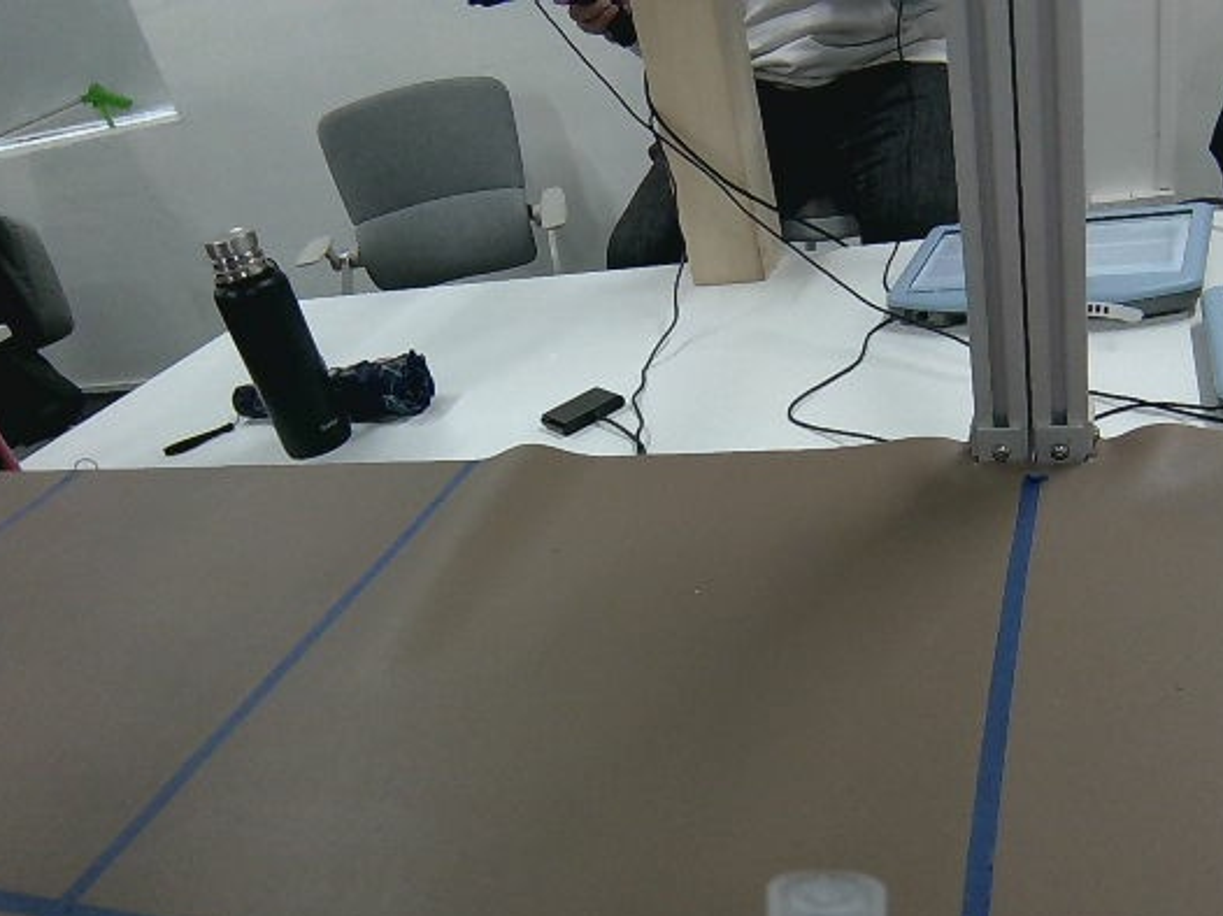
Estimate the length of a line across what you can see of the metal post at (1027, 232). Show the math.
Physical span ≈ 6.1 cm
Edges: (961, 235), (1084, 230)
Span in the image = √((1084 - 961)² + (235 - 230)²) = 123 px
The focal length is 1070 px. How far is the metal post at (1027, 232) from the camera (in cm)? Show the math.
Distance = focal length × physical span / span in the image = 1070 × 6.1 / 123 = 53.1 cm
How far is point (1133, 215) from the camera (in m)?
1.14
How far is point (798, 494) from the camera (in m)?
0.66
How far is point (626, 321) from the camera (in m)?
1.27
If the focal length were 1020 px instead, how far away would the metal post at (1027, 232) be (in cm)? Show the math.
Distance = focal length × physical span / span in the image = 1020 × 6.1 / 123 = 50.6 cm
